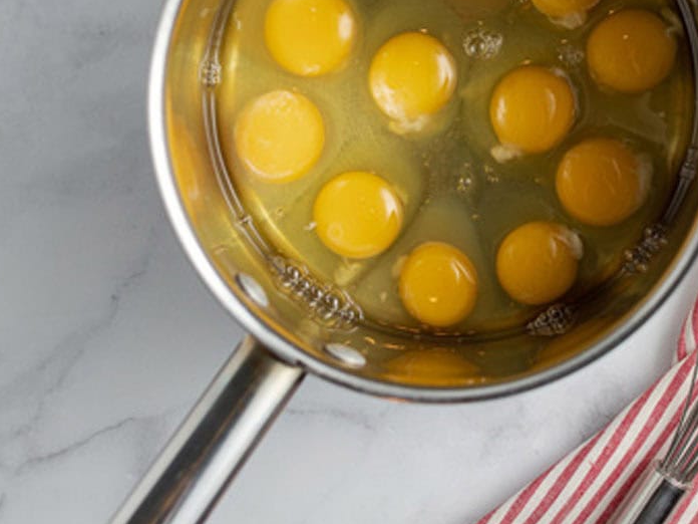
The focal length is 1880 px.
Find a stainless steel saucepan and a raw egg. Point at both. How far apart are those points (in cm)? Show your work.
Stainless steel saucepan: at (283, 282), depth ≈ 79.7 cm
Raw egg: at (412, 78), depth ≈ 81.0 cm
Difference across the image ≈ 10.2 cm
Depth difference = 81.0 - 79.7 = 1.3 cm
Distance = sqrt(difference across the image^2 + depth difference^2) = sqrt(10.2^2 + 1.3^2) = 10.3 cm
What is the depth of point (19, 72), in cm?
84.8
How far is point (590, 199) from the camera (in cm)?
80.3
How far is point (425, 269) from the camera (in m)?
0.809
